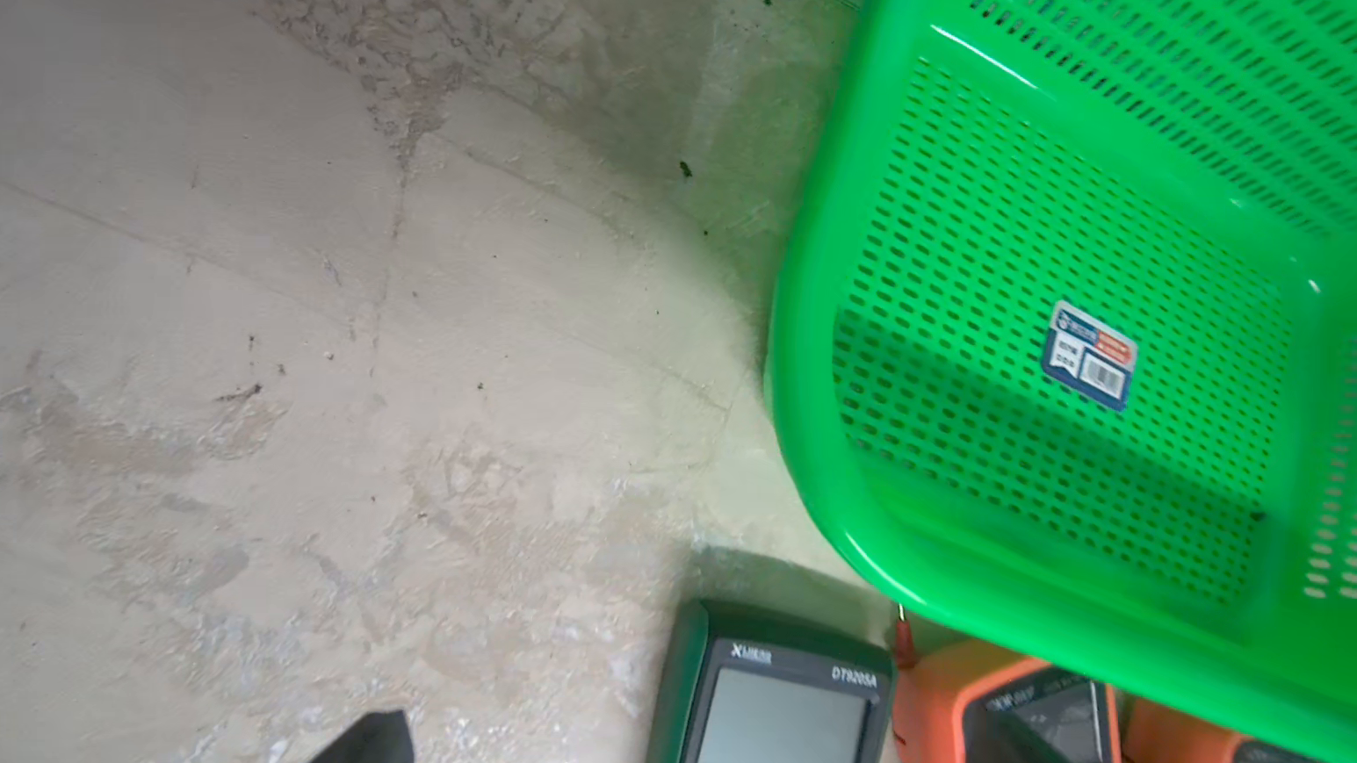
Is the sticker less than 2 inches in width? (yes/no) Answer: yes
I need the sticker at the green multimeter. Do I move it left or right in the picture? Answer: left
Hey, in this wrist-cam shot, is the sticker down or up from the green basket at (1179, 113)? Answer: down
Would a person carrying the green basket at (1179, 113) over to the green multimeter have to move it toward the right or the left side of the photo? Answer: left
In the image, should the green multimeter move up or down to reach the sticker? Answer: up
